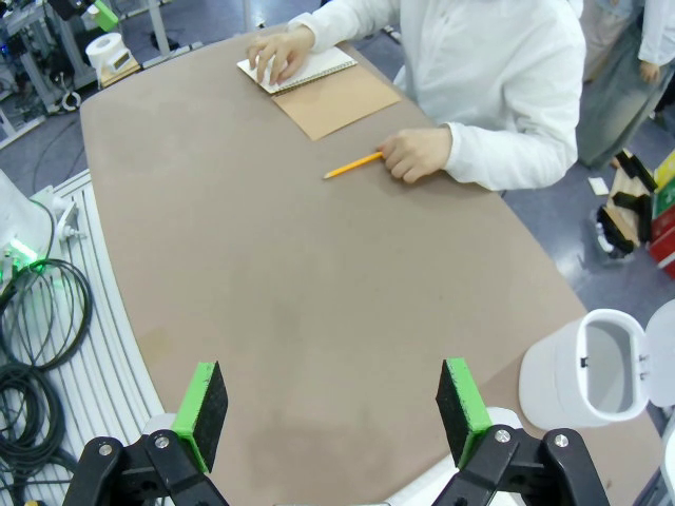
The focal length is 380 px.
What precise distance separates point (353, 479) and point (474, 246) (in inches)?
14.53

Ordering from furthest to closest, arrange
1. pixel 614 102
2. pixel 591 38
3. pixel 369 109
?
pixel 614 102, pixel 591 38, pixel 369 109

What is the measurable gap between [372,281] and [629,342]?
35.6 centimetres

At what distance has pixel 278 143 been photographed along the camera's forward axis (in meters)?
0.614

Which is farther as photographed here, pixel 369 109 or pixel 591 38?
pixel 591 38

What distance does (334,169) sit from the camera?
59.8 centimetres

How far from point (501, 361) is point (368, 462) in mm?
223

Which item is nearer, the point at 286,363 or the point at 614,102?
the point at 286,363

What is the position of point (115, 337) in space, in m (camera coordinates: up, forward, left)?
(-0.135, 0.587, 0.393)

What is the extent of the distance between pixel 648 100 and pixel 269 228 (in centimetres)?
187.9

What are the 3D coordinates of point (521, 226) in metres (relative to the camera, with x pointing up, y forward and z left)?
(0.058, 0.581, -0.299)

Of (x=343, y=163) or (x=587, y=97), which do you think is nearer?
(x=343, y=163)

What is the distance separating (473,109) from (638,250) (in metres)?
1.743

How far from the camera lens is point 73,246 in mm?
669

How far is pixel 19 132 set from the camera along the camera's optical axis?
5.576 feet

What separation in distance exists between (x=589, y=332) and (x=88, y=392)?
77.9 cm

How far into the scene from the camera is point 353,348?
18.72 inches

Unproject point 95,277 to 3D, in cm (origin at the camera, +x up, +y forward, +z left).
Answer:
(-3.2, 64.0, 47.2)

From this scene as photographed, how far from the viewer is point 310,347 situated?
47.3 centimetres

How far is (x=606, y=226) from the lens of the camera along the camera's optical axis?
1.576 meters

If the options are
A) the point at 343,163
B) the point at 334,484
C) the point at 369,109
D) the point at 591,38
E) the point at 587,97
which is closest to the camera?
the point at 334,484

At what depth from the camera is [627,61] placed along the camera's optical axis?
3.908 ft

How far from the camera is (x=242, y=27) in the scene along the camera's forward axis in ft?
7.255
